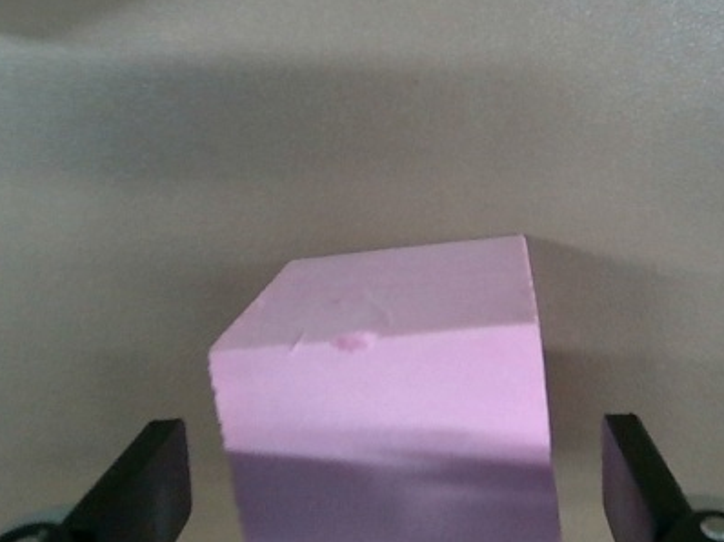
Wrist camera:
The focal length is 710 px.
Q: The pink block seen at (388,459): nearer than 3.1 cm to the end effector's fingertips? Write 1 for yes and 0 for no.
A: 0
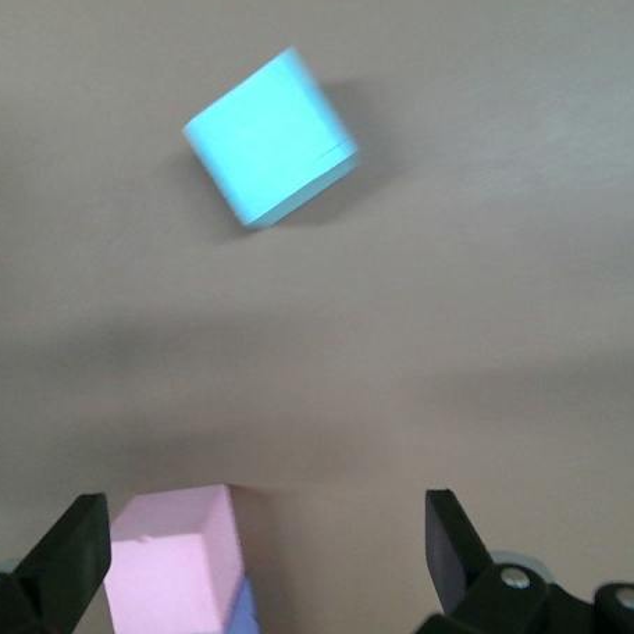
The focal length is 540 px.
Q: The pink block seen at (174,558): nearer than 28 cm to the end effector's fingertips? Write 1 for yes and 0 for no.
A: 1
